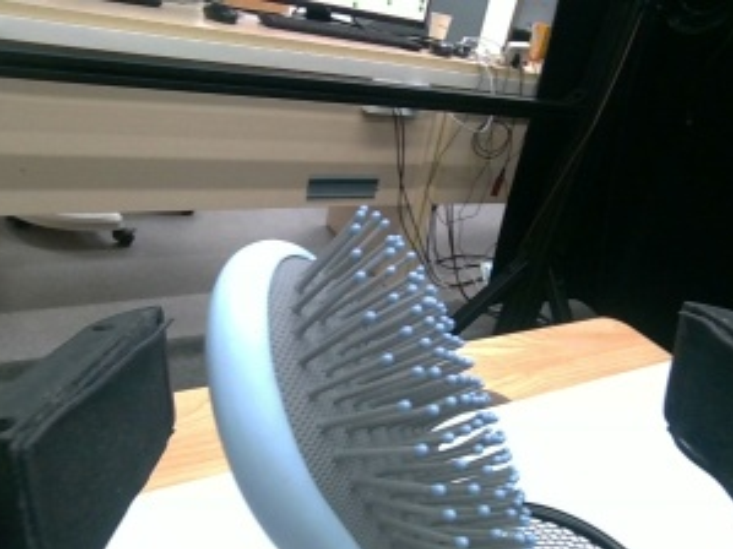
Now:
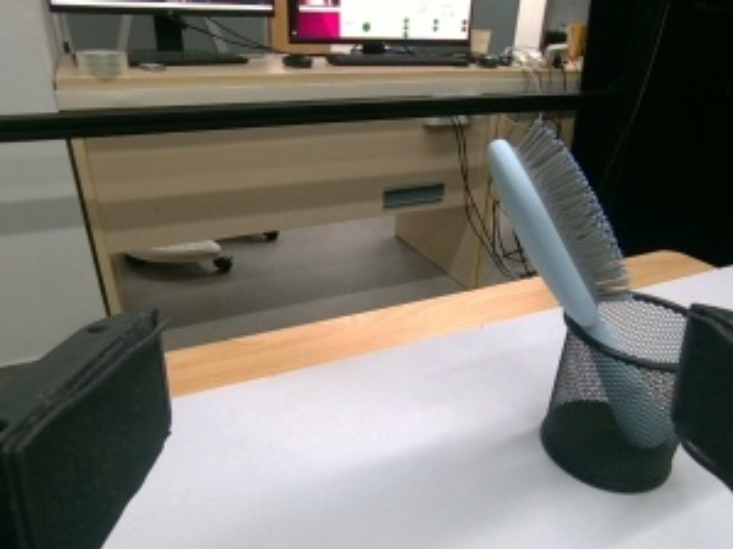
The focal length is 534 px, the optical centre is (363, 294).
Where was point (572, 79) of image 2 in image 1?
[529, 83]
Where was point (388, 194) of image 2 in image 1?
[313, 184]
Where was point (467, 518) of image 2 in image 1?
out of view
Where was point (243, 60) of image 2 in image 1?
[156, 2]
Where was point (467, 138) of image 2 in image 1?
[407, 132]
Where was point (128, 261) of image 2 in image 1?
[10, 222]
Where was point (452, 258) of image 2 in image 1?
hidden
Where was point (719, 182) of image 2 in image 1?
[665, 218]
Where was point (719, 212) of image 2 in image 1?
[661, 249]
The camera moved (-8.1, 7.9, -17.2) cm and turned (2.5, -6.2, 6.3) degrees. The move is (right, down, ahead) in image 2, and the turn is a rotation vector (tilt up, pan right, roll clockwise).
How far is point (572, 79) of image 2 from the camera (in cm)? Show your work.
Same point in image 1: (529, 83)
Lens distortion: small
With the camera's turn undone = (529, 83) rotated by (-2.5, 6.2, -6.3) degrees = (567, 82)
Parallax in x = 567 − 572 = -5 px, too small to triangulate
Depth by eye ≈ 165.7 cm
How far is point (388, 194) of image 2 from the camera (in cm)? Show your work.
Same point in image 1: (313, 184)
Lens distortion: small
With the camera's turn undone = (313, 184) rotated by (-2.5, 6.2, -6.3) degrees = (361, 211)
Parallax in x = 361 − 388 = -27 px
Pixels from centre = 361 − 363 = -2 px
Depth = (focal length × move right − pixels from centre × move ahead) / parallax = (534 × (-8.1) − (-2) × (-17.2)) / (-27) = (-4325.4 − 34.4) / (-27) = -4359.8 / (-27) = 161.5 cm
